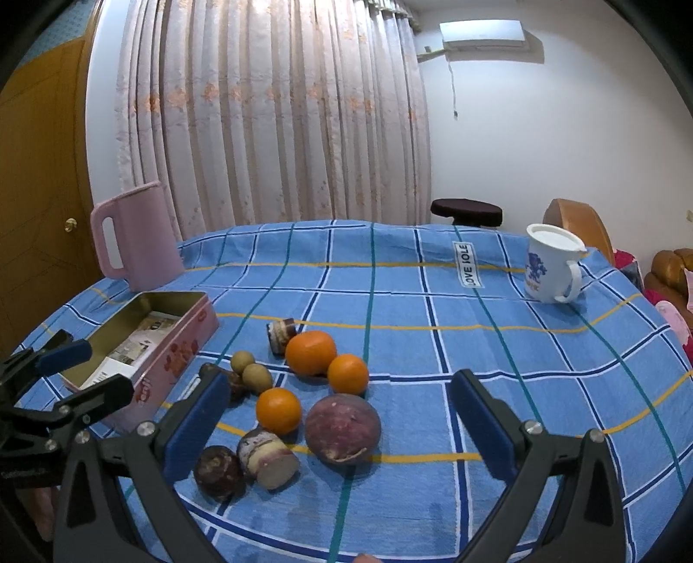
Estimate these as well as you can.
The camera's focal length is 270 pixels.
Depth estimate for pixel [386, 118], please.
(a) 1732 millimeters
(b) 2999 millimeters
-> a
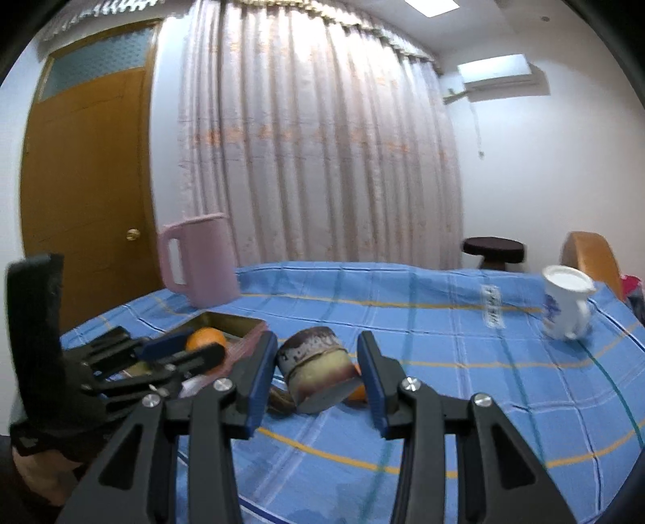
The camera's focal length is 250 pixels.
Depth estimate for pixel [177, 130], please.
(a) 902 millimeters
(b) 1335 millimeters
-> a
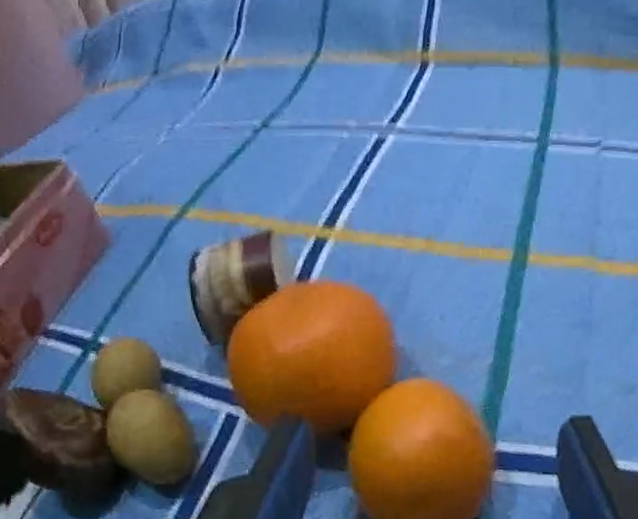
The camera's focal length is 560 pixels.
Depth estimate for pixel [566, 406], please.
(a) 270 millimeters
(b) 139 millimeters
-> b
